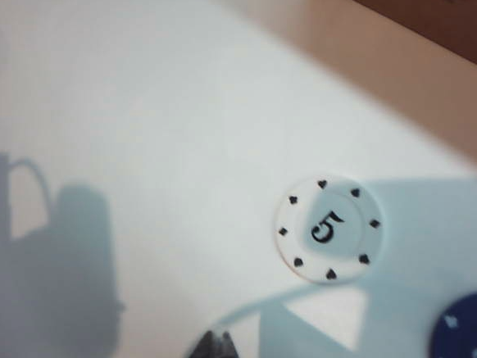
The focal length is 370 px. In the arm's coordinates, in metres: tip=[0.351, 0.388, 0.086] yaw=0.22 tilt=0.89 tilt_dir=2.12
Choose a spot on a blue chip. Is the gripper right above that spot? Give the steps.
Blue chip: pixel (470, 339)
Spot straight below the gripper: (273, 322)
Error right in the picture ≈ 0.061 m
Error up in the picture ≈ -0.002 m
Picture right, in the arm's axes = (cos(yaw), sin(yaw)) = (cos(0.22), sin(0.22)) = (0.976, 0.218)
Picture up, in the arm's axes = (-sin(yaw), cos(yaw)) = (-0.218, 0.976)
Move = error right × picture right + error up × picture up = 0.061 × (0.976, 0.218) + (-0.002) × (-0.218, 0.976) = (0.060, 0.011) m
Target = tip + move = (0.351, 0.388) + (0.060, 0.011) = (0.411, 0.399) m
Distance to move = √(0.060² + 0.011²) = 0.061 m
Lined up (within 0.02 m)? 0.061 ≥ 0.02, so no
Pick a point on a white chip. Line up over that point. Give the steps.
White chip: pixel (328, 228)
Spot straight below the gripper: (273, 322)
Error right in the picture ≈ 0.021 m
Error up in the picture ≈ 0.032 m
Picture right, in the arm's axes = (cos(yaw), sin(yaw)) = (cos(0.22), sin(0.22)) = (0.976, 0.218)
Picture up, in the arm's axes = (-sin(yaw), cos(yaw)) = (-0.218, 0.976)
Move = error right × picture right + error up × picture up = 0.021 × (0.976, 0.218) + 0.032 × (-0.218, 0.976) = (0.014, 0.036) m
Target = tip + move = (0.351, 0.388) + (0.014, 0.036) = (0.365, 0.424) m
Distance to move = √(0.014² + 0.036²) = 0.039 m
Lined up already (within 0.02 m)? 0.039 ≥ 0.02, so no
